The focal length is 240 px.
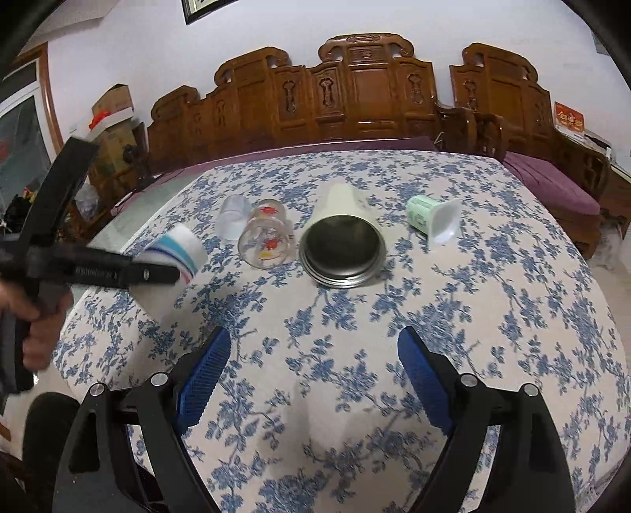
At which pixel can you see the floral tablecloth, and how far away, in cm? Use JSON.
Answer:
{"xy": [453, 315], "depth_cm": 21.8}

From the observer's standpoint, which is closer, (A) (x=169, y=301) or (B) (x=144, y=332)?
(A) (x=169, y=301)

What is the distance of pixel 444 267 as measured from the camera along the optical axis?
26.9cm

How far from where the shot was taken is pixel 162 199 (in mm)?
687

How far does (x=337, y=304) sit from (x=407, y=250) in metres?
0.12

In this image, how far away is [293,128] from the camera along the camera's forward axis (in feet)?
4.05

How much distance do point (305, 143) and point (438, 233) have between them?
118.9 cm

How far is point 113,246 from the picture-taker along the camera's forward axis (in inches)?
20.18

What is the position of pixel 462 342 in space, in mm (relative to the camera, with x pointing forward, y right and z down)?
(194, 142, 73)

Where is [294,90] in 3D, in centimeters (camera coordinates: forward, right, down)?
(111.6, -11.4, -99.9)

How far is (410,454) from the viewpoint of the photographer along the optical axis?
133 millimetres

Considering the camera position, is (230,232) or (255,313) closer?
(255,313)

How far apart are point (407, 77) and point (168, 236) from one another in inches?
53.42

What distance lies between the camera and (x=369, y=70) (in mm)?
957

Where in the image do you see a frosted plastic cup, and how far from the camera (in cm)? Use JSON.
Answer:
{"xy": [233, 219], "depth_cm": 37.4}

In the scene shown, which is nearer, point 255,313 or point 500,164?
point 255,313

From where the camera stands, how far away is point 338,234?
0.27m

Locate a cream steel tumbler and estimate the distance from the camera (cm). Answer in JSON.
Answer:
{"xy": [340, 240], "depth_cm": 27.7}

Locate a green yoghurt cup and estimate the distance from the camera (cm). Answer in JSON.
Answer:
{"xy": [434, 219], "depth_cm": 27.4}

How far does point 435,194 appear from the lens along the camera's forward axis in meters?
0.40

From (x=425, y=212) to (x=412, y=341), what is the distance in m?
0.23
